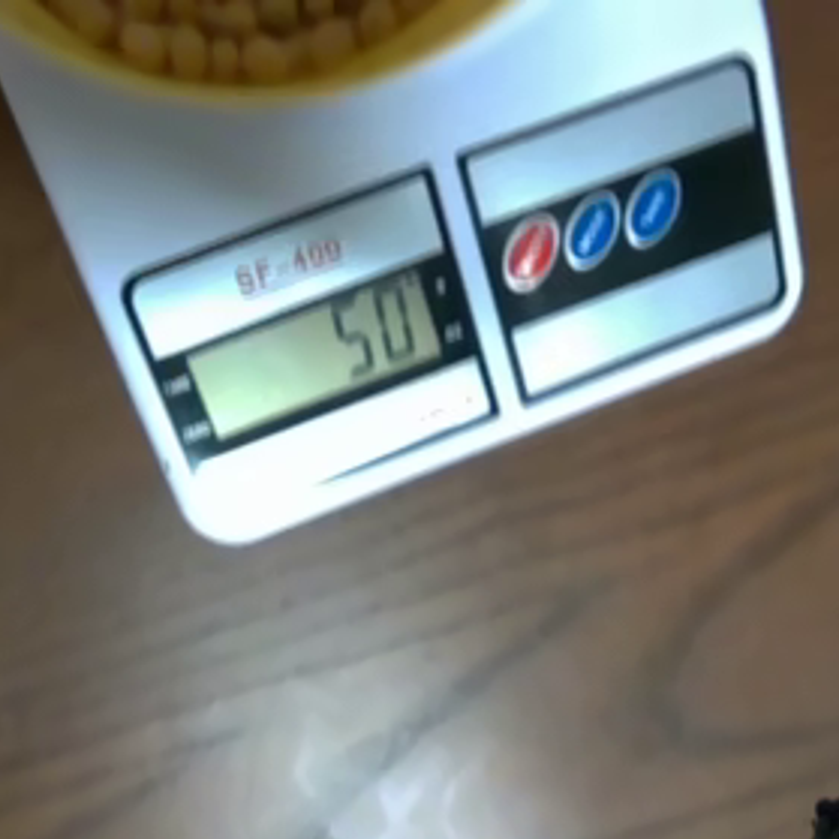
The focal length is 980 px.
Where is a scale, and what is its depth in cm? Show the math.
Location: (404, 266)
Edges: (89, 286), (798, 251)
Span in pixels = √((798 - 89)² + (286 - 251)²) = 710 px
Actual span ≈ 15.6 cm
Distance = focal length × actual span / span in pixels = 980 × 15.6 / 710 = 21.5 cm
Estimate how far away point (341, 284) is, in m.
0.202
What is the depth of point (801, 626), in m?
0.261
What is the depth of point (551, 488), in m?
0.241
